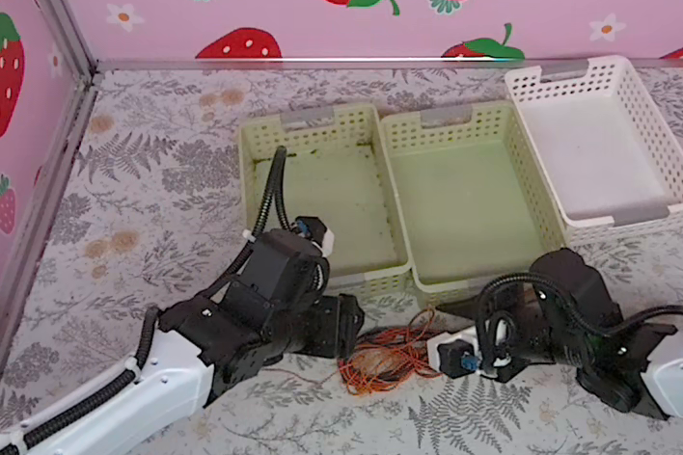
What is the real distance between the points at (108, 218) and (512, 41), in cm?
72.4
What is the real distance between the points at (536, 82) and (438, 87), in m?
0.17
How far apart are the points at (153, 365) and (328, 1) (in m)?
0.75
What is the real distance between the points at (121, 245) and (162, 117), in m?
0.24
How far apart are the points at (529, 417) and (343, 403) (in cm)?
22.7
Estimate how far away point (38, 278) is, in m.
0.98
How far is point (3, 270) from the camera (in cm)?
102.8
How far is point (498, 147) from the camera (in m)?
1.11
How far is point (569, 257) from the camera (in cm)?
71.0
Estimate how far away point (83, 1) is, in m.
1.16
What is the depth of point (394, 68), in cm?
123.0
